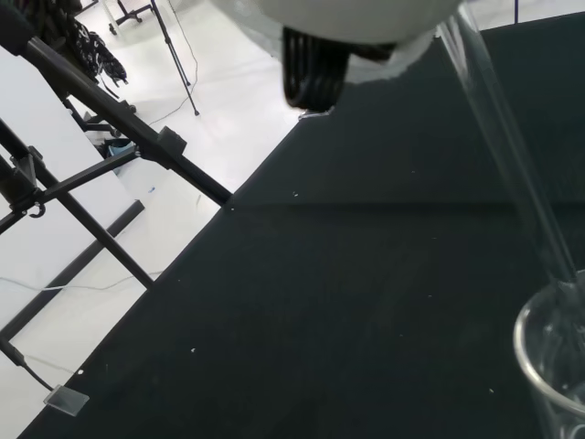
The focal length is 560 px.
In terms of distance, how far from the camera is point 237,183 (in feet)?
7.70

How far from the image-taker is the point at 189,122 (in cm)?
318.4

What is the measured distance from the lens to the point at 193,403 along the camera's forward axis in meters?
0.39

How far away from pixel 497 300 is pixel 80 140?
7.223ft

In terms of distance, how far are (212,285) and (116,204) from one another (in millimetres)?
2018

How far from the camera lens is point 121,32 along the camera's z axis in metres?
6.47

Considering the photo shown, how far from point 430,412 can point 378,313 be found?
8.6 cm

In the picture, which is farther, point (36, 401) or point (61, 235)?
point (61, 235)

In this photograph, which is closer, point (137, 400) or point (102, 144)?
point (137, 400)

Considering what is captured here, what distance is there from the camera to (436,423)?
0.993ft

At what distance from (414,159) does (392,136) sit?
0.06 meters

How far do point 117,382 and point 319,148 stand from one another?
12.53 inches

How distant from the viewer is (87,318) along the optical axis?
1.97 metres

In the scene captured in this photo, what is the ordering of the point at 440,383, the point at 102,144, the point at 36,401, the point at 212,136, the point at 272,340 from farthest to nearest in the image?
the point at 102,144 > the point at 212,136 > the point at 36,401 > the point at 272,340 > the point at 440,383

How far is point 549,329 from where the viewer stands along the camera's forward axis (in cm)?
22.2

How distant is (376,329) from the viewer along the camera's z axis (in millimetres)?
373

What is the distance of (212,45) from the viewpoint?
4301 millimetres

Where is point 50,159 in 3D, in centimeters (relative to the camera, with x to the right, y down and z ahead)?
(-94.1, -23.5, 216.9)

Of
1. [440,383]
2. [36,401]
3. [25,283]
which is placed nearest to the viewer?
[440,383]

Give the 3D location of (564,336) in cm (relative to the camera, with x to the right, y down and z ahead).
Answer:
(10.8, 4.7, 22.7)

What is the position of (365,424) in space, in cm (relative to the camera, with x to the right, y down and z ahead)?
(4.0, 11.6, 32.0)

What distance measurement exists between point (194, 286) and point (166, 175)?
2.27m
